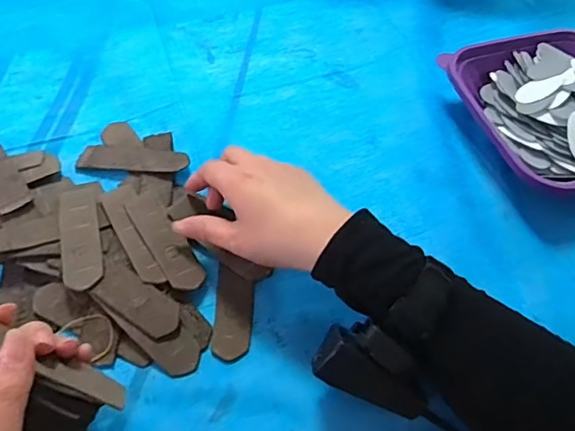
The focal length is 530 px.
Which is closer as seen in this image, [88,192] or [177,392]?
[177,392]

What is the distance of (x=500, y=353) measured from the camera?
353mm

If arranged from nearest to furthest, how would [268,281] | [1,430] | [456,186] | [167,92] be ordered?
[1,430] < [268,281] < [456,186] < [167,92]

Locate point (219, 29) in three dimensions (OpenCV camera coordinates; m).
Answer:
(-0.073, -0.203, 0.570)

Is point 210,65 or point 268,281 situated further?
point 210,65

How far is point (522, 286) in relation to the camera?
0.395 meters

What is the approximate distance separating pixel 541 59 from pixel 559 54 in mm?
17

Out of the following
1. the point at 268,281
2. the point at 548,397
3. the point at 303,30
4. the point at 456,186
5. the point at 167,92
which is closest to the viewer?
the point at 548,397

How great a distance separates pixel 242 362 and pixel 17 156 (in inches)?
10.35

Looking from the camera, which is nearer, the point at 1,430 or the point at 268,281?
the point at 1,430

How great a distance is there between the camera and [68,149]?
48.1 cm

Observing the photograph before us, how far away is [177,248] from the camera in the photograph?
0.410 metres

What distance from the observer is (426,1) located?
0.580 m

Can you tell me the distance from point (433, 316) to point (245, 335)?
13.4cm

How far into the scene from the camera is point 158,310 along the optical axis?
38.4 centimetres

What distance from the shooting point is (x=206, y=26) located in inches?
22.56

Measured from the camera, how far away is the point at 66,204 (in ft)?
1.433

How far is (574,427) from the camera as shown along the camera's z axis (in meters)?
0.335

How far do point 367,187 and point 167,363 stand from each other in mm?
205

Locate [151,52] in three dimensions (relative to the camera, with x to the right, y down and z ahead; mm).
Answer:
(-135, -165, 536)

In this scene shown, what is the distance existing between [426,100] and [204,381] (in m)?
0.316

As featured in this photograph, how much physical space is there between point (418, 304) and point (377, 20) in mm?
366

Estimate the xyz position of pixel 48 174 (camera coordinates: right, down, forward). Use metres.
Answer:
(-0.196, -0.035, 0.462)
